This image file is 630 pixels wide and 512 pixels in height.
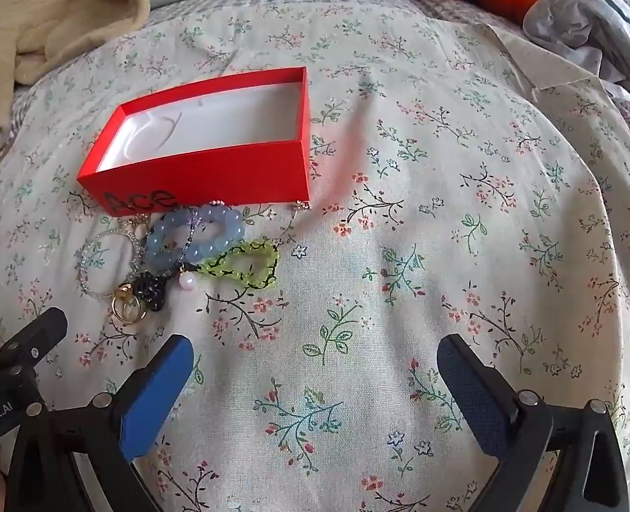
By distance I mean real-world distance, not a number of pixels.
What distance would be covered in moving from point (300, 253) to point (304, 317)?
4.3 centimetres

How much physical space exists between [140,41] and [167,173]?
0.43 metres

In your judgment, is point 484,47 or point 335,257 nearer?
point 335,257

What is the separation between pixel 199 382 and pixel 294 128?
0.554ft

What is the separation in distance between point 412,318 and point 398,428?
67 millimetres

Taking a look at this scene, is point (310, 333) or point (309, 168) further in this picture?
point (309, 168)

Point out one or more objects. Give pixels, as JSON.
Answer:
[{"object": "cream knit garment", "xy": [44, 16]}, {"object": "clear bead bracelet", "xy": [105, 264]}, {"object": "blue bead bracelet", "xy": [200, 235]}, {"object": "green bead bracelet", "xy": [245, 264]}]

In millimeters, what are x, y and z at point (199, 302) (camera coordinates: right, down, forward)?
(-74, 30, 173)

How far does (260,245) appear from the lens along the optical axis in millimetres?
186

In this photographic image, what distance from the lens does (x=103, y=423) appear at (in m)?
0.05

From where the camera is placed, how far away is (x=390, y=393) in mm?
144

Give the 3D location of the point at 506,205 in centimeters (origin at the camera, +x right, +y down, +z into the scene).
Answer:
(16.0, -4.2, 20.1)

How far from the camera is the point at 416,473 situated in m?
0.12

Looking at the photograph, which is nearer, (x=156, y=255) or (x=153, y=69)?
(x=156, y=255)

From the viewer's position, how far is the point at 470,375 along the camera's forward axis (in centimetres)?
7.6

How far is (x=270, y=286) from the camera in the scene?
17.8cm

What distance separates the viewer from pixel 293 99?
0.19 m

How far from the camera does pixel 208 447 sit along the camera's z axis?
125 millimetres
